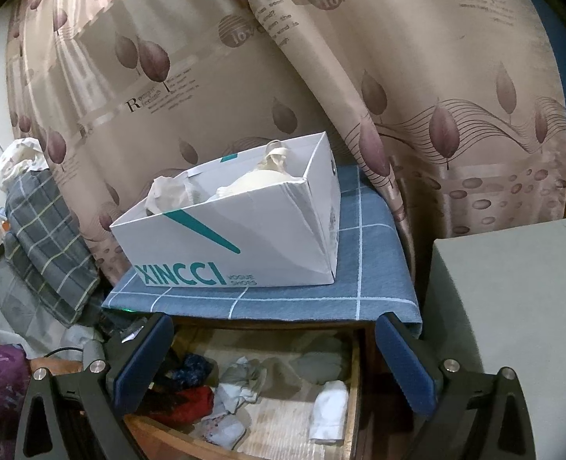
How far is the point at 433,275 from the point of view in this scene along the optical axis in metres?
0.299

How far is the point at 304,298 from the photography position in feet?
0.759

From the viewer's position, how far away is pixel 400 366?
0.081m

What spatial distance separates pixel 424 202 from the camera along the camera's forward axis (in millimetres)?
462

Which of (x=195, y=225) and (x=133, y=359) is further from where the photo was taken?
(x=195, y=225)

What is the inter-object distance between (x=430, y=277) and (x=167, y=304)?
0.380m

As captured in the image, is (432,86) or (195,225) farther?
(432,86)

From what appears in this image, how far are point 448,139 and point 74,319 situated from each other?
1.409 metres

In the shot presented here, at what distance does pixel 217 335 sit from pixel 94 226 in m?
0.630

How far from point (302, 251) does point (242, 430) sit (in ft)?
1.070

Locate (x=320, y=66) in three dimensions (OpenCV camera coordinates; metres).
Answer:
(0.057, -0.244, 0.298)

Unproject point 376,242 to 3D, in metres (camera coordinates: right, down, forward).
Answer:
(0.113, 0.014, 0.274)

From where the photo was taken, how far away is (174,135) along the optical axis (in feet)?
1.929

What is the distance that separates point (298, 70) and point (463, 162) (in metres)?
0.325

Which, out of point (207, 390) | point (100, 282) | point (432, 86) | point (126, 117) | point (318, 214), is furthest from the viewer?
point (100, 282)

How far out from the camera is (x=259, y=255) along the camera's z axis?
0.238m

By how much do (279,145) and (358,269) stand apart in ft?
0.833

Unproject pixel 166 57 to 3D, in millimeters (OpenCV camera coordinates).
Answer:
(-278, -430, 430)

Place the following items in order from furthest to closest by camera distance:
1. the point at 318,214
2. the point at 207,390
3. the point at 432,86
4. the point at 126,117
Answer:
the point at 126,117 → the point at 207,390 → the point at 432,86 → the point at 318,214

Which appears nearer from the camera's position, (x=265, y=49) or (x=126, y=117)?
(x=265, y=49)

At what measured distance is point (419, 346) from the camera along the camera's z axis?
0.248 feet

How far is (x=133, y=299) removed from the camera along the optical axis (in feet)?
1.023

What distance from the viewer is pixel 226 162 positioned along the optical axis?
44.0 centimetres
